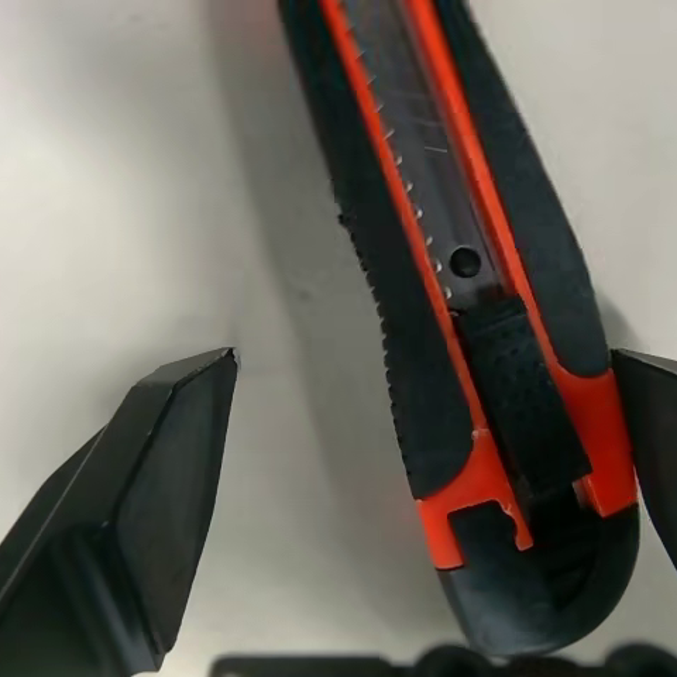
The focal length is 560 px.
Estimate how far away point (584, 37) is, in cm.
10.3
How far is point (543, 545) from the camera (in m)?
0.090
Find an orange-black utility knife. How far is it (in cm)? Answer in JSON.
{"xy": [509, 419], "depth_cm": 8.8}
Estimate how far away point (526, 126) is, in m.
0.095
